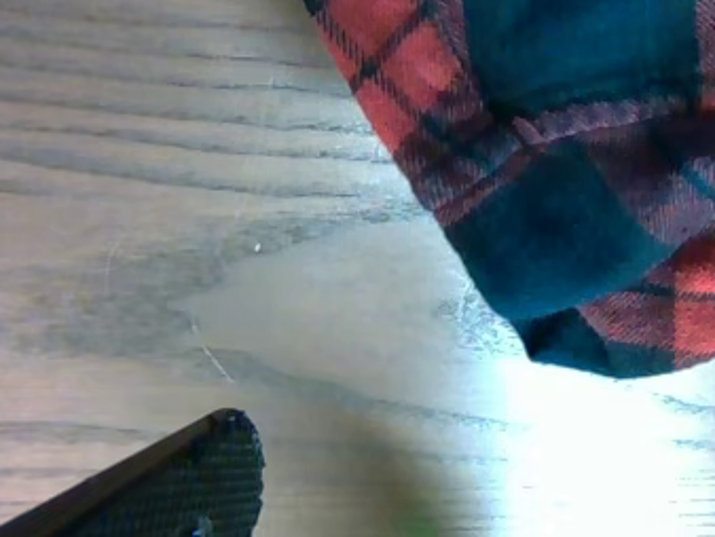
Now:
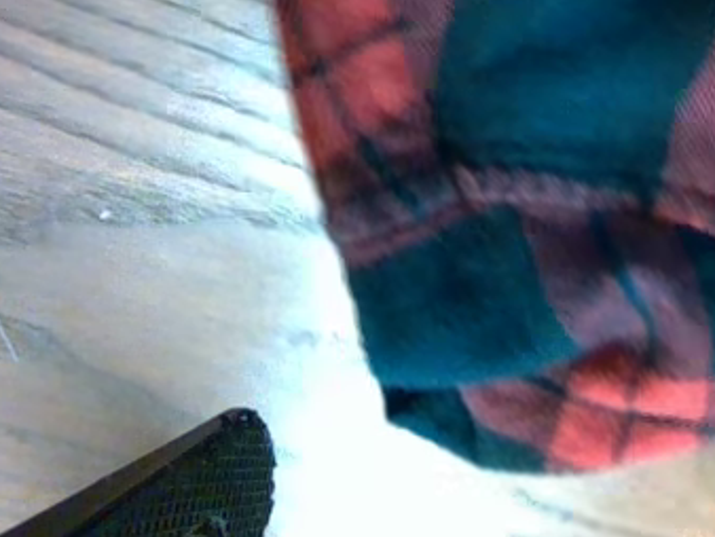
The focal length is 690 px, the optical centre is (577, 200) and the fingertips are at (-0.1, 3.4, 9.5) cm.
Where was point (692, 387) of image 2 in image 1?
out of view
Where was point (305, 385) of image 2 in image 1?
[461, 351]
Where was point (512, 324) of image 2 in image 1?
[603, 242]
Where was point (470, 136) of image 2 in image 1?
[516, 91]
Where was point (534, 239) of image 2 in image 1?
[601, 162]
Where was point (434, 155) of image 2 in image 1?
[489, 114]
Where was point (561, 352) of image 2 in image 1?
[654, 254]
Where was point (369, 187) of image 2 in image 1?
[443, 157]
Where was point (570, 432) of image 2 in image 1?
[687, 326]
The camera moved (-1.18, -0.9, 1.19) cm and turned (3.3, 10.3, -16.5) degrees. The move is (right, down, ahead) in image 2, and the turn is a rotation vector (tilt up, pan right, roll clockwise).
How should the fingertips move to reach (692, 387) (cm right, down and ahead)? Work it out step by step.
Same point in image 1: out of view, so can't triangulate
Depth by eye ~ 13.2 cm
Right of the camera = (x - centre x) * depth / focal length = (692 - 577) * 13.2 / 690 = 2.2 cm
Down from the camera = (y - centre y) * depth / focal length = (387 - 200) * 13.2 / 690 = 3.6 cm
Offset = (right, down, depth) - fingertips = (2.2, 3.6, 13.2) - (-0.1, 3.4, 9.5) = (2.3, 0.2, 3.7) cm
Would closing now pinch that exact spot? no
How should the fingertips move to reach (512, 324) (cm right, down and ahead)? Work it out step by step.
Same point in image 1: (603, 242)
Lens distortion: small
Without the rotation = (603, 242) rotated by (-3.3, -10.3, 16.5) degrees = (461, 270)
Shift in y = 270 - 324 = -54 px
Pixels from centre = 270 - 200 = 70 px
Depth = (focal length * move down - pixels from centre * move ahead) / shift = (690 * (-0.9) - 70 * 1.19) / (-54) = (-621 - 83.3) / (-54) = -704.3 / (-54) = 13.0 cm
Right of the camera = (x - centre x) * depth / focal length = (512 - 577) * 13.0 / 690 = -1.2 cm
Down from the camera = (y - centre y) * depth / focal length = (324 - 200) * 13.0 / 690 = 2.3 cm
Offset = (right, down, depth) - fingertips = (-1.2, 2.3, 13.0) - (-0.1, 3.4, 9.5) = (-1.1, -1.1, 3.5) cm
Would closing now pinch that exact spot? no
